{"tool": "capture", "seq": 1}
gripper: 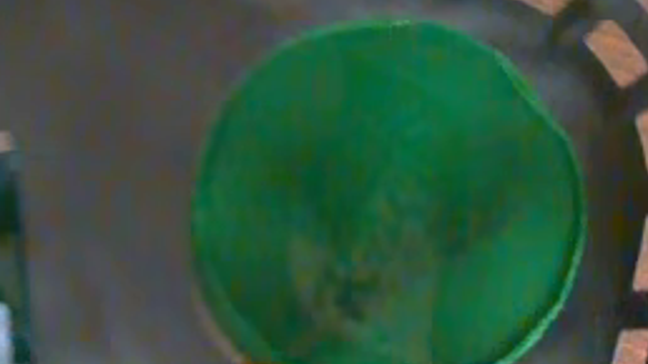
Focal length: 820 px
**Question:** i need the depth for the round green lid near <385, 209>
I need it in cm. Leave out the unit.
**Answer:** 13.5

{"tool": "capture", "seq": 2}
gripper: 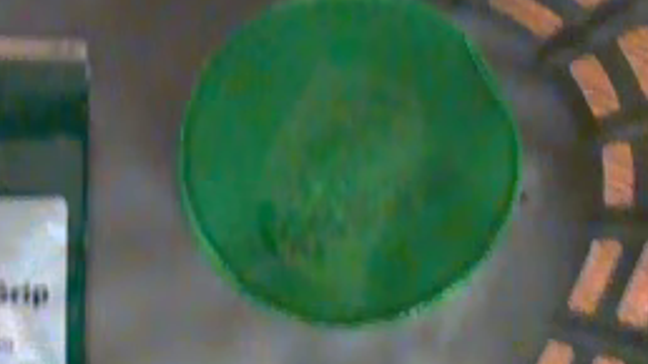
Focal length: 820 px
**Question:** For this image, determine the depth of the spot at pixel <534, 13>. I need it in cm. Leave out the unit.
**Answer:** 22.0

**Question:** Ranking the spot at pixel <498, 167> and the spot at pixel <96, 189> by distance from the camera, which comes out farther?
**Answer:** spot at pixel <96, 189>

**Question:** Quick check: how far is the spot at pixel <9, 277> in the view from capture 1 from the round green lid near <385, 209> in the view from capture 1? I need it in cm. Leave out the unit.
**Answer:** 11.4

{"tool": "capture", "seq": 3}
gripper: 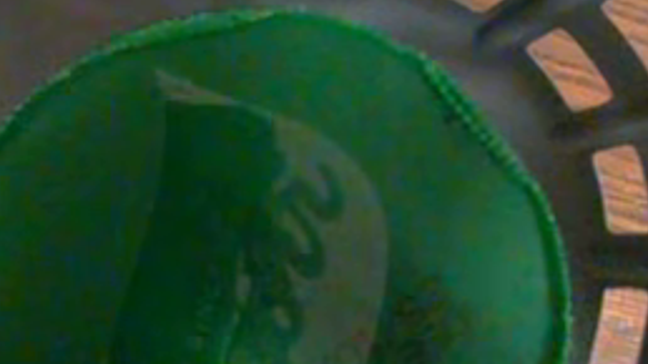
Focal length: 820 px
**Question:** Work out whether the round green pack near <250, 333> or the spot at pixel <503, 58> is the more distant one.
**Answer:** spot at pixel <503, 58>

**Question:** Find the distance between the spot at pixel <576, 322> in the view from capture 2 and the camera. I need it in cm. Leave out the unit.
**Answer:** 21.7

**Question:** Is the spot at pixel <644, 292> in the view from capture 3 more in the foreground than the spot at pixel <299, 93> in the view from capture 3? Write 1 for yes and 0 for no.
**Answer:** 0

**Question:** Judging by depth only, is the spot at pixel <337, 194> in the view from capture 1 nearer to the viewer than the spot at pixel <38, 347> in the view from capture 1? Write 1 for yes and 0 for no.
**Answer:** 1

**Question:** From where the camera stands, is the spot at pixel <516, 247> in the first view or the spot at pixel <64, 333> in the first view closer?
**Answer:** spot at pixel <516, 247> in the first view

